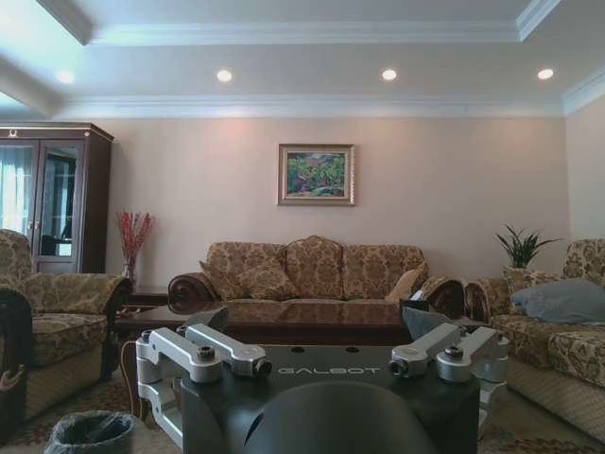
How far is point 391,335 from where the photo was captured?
5.390ft

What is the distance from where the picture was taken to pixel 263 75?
348.3cm

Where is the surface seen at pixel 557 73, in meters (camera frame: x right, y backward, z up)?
(2.402, -3.375, 1.452)

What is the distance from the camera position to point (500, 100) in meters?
3.834

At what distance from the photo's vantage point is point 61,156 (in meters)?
3.563

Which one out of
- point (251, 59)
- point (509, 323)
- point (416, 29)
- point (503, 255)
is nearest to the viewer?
point (509, 323)

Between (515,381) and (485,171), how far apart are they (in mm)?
2331

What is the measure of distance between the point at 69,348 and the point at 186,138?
2.602 metres

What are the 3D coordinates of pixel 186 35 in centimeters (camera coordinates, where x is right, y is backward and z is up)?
(-88.6, -294.3, 156.4)

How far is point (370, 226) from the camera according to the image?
3792 millimetres

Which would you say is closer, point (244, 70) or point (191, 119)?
point (244, 70)

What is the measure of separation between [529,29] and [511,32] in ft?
0.446

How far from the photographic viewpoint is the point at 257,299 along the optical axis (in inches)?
122.24

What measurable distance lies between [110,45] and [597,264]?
12.816ft

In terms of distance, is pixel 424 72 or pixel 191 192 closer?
pixel 424 72

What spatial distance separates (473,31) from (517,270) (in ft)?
6.157

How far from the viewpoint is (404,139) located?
3853mm

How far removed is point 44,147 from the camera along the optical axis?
3545 millimetres

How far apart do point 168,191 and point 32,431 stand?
2.596 m

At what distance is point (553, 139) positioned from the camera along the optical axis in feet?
12.470

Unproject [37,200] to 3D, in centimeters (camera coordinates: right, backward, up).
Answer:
(-249.6, -352.4, 28.3)

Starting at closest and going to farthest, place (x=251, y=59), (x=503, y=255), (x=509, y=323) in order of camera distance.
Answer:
(x=509, y=323)
(x=251, y=59)
(x=503, y=255)
